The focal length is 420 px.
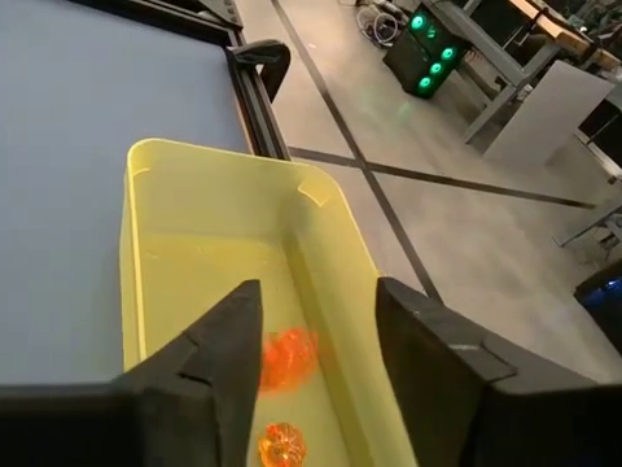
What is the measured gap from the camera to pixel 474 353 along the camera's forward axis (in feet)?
0.227

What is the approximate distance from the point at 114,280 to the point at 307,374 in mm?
122

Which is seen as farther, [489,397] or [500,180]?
[500,180]

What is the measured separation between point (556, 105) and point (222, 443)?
3.394 meters

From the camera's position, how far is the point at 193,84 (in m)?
0.383

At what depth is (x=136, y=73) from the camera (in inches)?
13.94

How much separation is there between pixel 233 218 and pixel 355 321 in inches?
4.00

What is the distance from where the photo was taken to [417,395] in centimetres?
8.3

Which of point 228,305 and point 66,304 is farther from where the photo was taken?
point 66,304

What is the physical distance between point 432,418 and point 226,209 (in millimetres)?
208

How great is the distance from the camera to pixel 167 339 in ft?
0.722

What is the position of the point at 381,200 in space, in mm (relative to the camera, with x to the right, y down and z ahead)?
(330, -158, 2048)

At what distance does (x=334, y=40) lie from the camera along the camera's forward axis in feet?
10.486

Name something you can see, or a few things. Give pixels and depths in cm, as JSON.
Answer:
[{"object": "blurred orange trinket", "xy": [289, 353], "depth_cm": 24.4}]

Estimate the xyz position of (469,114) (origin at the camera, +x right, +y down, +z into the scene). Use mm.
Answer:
(1261, -951, 3486)

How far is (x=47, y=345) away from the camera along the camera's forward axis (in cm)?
18.8

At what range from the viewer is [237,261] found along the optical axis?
0.277 metres

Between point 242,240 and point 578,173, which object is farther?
point 578,173
